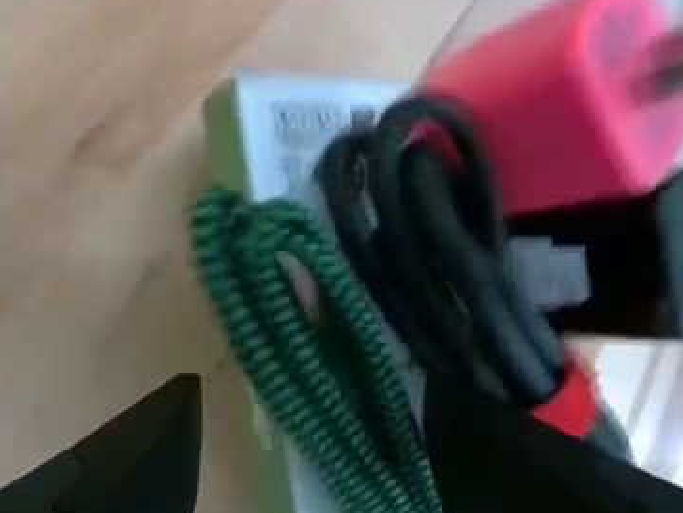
<question>To push the black plug located at <660, 253> aside, should the gripper travel along the right or left part of the frame?
1: left 2: right</question>
<answer>2</answer>
<question>If the gripper's shell got scuffed by the black plug located at <660, 253>, which side, left or right in the camera's view, would the scuff least likely be on?
1: left 2: right</question>
<answer>1</answer>
